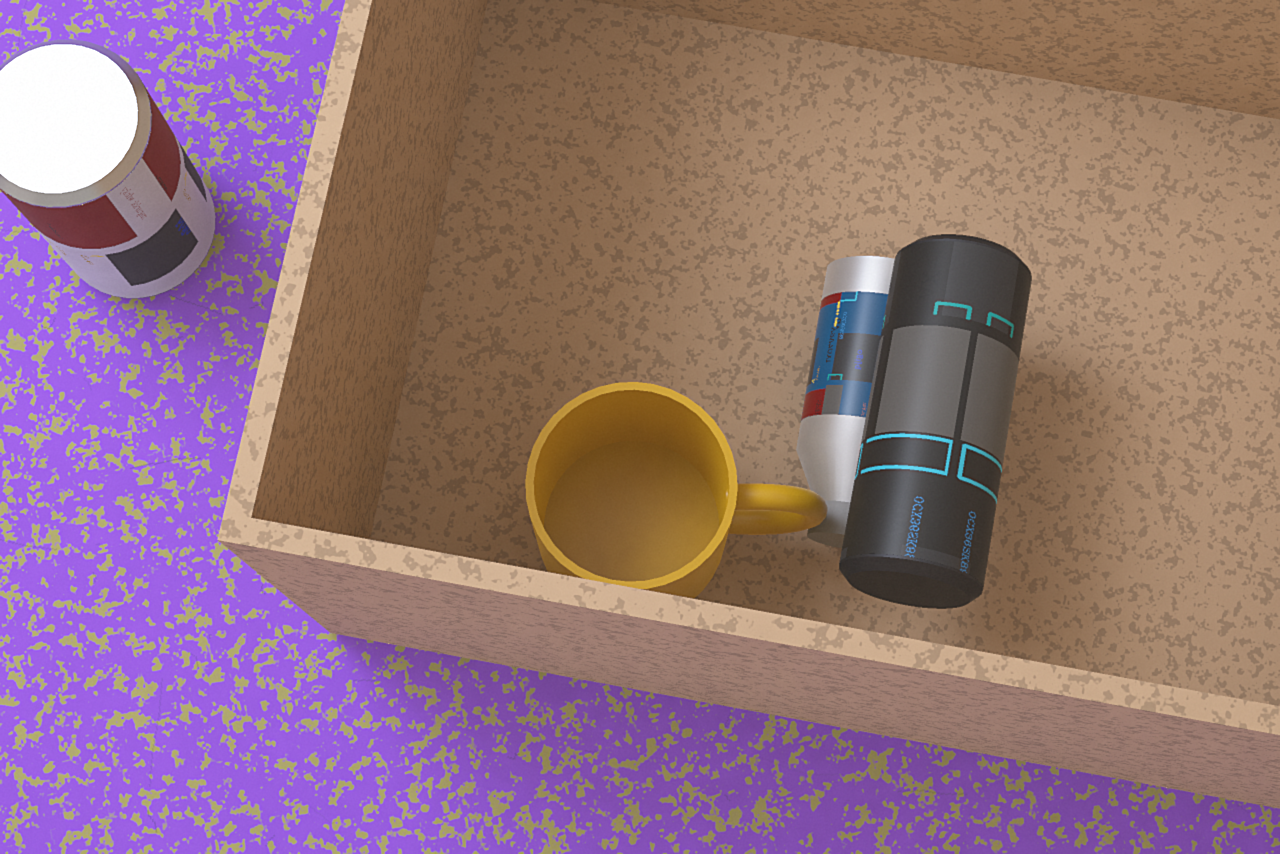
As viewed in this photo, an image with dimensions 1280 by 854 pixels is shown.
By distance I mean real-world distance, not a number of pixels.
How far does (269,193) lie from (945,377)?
0.31 metres

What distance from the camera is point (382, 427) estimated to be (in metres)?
0.78

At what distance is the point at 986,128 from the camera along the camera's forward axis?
2.755 ft

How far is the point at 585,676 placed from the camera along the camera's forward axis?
0.77 meters

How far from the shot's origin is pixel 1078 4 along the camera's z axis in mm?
774

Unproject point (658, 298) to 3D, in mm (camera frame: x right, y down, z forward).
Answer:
(8, -54, 822)

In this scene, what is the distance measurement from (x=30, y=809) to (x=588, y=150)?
1.166ft

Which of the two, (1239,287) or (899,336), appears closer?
(899,336)

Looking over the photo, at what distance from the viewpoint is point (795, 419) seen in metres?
0.81

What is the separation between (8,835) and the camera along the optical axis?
77.3cm

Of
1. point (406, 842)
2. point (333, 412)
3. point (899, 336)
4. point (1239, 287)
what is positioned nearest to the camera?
point (333, 412)

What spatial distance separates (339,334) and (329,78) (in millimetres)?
93

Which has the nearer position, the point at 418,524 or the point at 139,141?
the point at 139,141

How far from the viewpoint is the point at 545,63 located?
84.6 cm

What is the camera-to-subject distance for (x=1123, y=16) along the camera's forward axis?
2.548 feet

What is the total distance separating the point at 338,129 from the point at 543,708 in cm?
27.8

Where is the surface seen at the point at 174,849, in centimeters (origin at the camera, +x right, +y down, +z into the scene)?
(-18.5, 16.8, 77.2)

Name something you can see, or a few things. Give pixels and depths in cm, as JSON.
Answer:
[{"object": "mug", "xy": [647, 492], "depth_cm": 79.8}]
